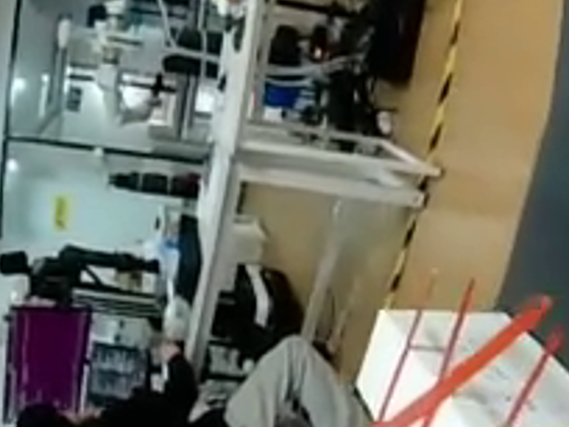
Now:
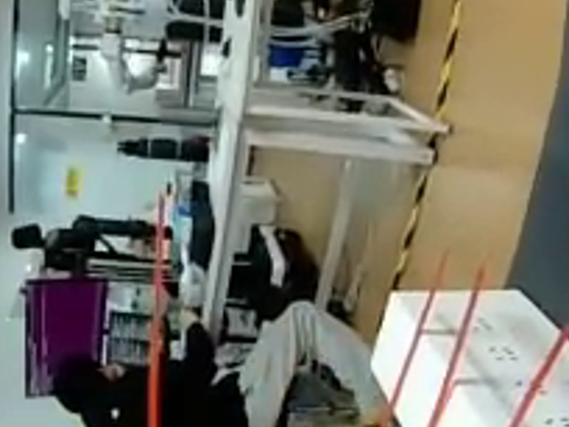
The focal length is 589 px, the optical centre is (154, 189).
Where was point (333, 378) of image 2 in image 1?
[310, 424]
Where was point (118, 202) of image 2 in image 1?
[106, 234]
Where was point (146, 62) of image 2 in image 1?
[141, 95]
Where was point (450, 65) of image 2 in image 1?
[443, 109]
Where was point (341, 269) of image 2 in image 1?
[326, 311]
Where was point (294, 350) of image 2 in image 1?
[283, 385]
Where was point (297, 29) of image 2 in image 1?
[293, 68]
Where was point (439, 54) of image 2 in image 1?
[433, 97]
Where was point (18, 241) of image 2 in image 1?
[3, 267]
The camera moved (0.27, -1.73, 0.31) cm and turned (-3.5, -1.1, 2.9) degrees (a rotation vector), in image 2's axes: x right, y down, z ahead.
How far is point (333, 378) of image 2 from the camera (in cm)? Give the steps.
Same point in image 1: (310, 424)
Lens distortion: too large to triangulate
Depth: about 198.5 cm
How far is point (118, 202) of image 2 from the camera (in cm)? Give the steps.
Same point in image 1: (106, 234)
Lens distortion: small
Corrected for the turn = (106, 234) rotated by (3.5, 1.1, -2.9) degrees = (119, 200)
Parallax in y = 200 - 202 = -2 px, too small to triangulate
Depth: about 613.9 cm
